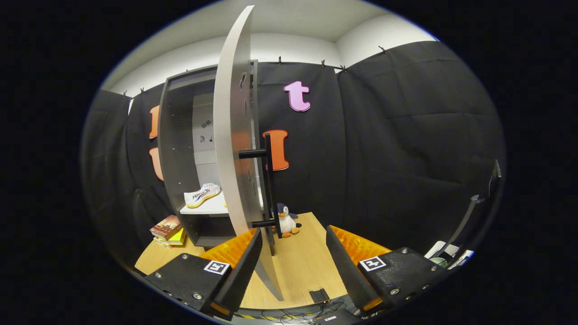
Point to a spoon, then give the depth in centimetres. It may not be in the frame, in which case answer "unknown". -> unknown
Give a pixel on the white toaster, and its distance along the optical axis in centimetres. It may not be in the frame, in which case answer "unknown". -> unknown
